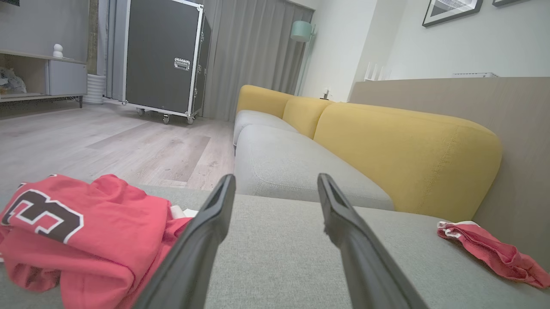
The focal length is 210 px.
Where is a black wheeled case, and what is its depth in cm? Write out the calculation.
Location: (163, 60)
Opposite edges: (126, 59), (198, 63)
Apparent size = √((198 − 126)² + (63 − 59)²) = 72 px
Physical size ≈ 72.4 cm
Depth = focal length × physical size / apparent size = 210 × 72.4 / 72 = 211.2 cm
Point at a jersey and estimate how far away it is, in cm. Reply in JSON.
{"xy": [86, 231], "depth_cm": 18.0}
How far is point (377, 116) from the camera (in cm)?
105.6
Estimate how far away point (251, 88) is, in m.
2.717
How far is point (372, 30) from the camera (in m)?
1.728
